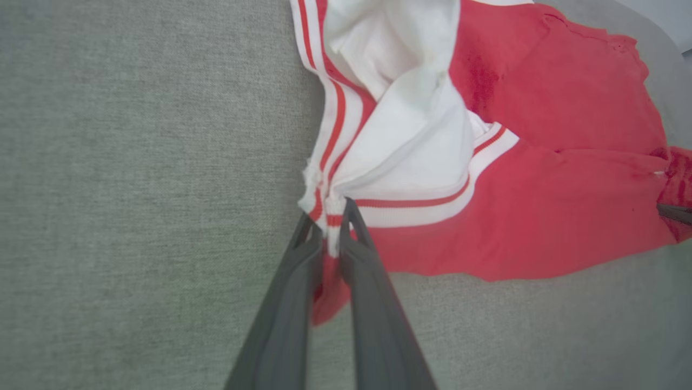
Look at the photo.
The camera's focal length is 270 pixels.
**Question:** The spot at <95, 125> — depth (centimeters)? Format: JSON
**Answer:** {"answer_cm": 11.8}

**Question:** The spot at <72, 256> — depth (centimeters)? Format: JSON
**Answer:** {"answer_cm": 10.6}

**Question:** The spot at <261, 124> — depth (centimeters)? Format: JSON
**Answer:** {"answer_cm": 14.1}

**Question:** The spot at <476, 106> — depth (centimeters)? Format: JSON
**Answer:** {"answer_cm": 18.3}

